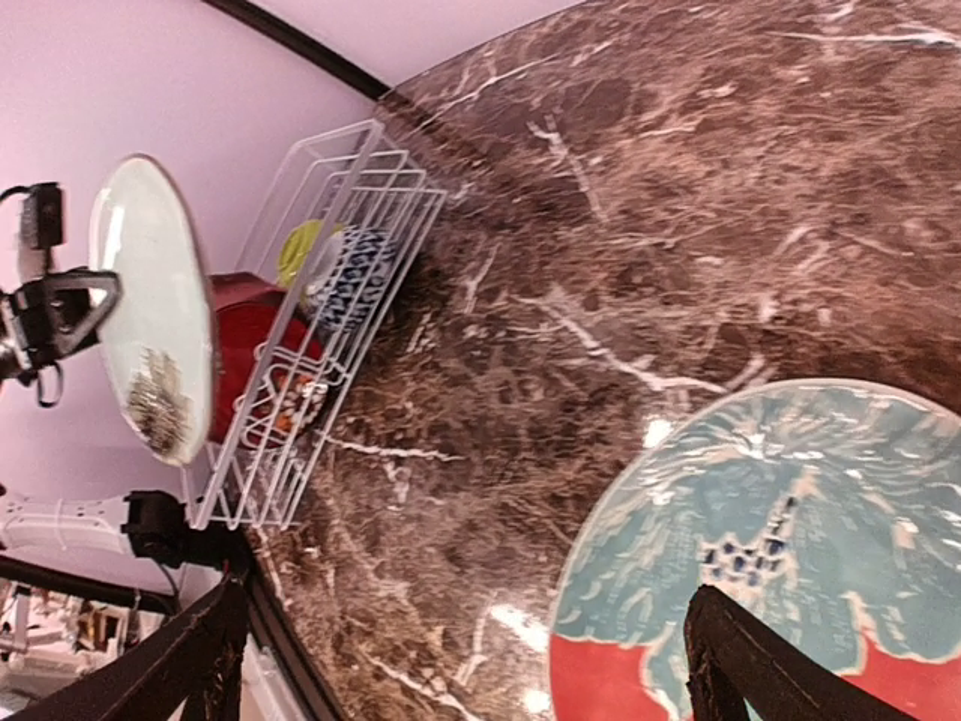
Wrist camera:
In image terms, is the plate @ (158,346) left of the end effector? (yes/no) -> yes
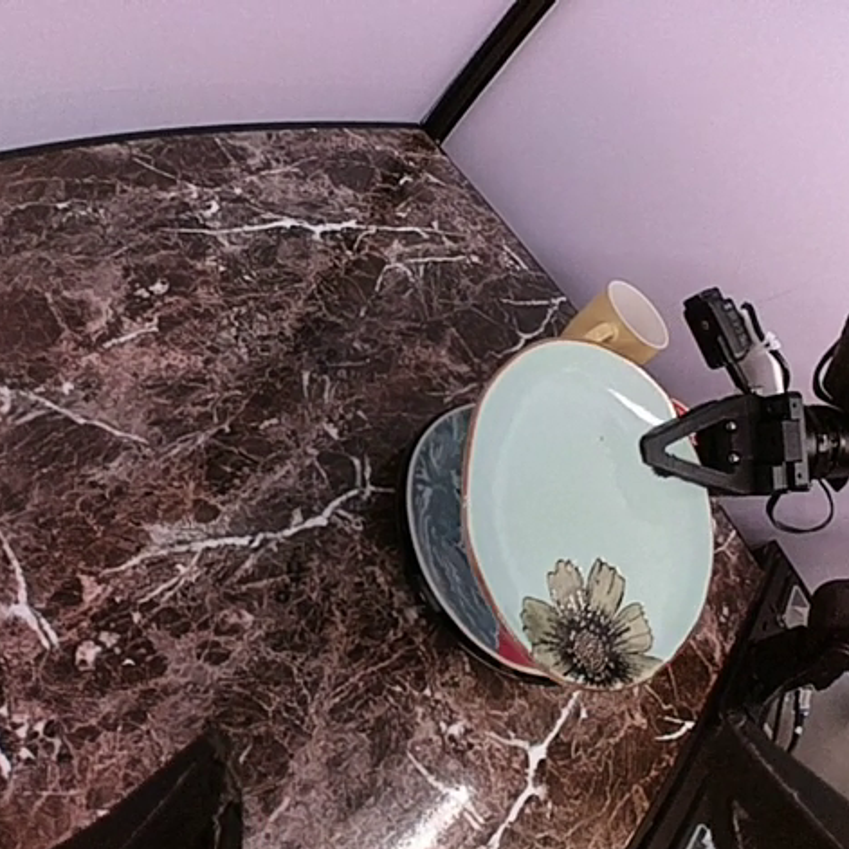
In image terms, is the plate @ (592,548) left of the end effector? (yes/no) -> no
